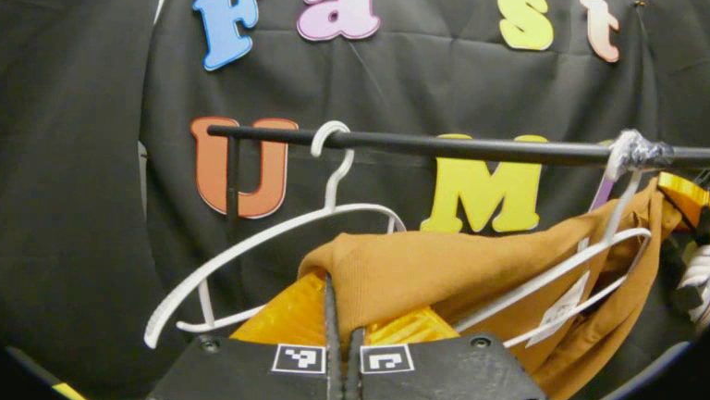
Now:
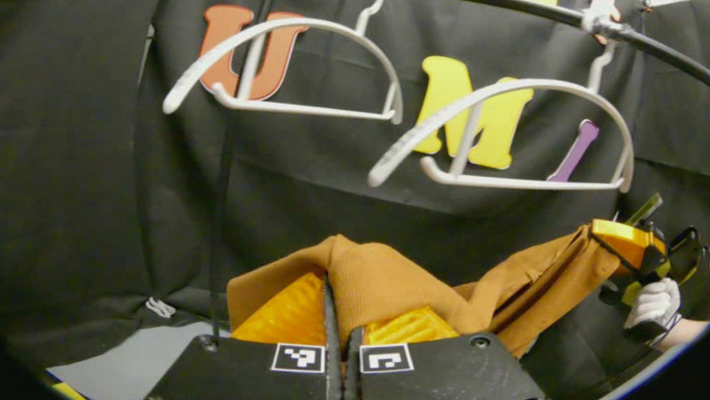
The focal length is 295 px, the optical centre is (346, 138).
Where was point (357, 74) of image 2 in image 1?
[360, 171]
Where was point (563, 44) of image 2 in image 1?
[570, 77]
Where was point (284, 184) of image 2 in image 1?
hidden
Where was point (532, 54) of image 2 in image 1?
[541, 99]
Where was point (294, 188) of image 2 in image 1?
hidden
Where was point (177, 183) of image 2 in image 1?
hidden
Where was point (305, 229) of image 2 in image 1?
hidden
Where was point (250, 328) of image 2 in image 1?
on the gripper
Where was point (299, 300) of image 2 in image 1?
on the gripper
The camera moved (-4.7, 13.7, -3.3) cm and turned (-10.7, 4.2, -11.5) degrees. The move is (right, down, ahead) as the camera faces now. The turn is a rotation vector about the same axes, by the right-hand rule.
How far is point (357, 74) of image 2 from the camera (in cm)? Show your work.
Match in image 1: (360, 171)
Lens distortion: too large to triangulate
Estimated depth: about 70.3 cm
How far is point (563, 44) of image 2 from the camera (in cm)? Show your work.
Match in image 1: (570, 77)
Lens distortion: too large to triangulate
Estimated depth: about 66.7 cm
